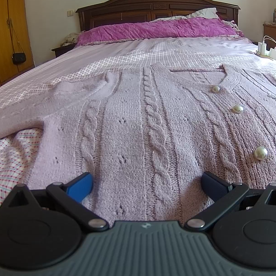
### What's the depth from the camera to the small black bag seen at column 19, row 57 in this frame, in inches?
70.4 in.

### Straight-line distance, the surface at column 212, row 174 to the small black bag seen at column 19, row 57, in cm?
272.2 cm.

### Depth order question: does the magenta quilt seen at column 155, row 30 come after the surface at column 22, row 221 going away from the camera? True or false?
True.

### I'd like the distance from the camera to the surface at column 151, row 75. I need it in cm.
32.6 cm.

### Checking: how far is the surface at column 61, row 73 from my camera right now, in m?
0.488 m.

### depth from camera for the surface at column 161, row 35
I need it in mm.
1345 mm.

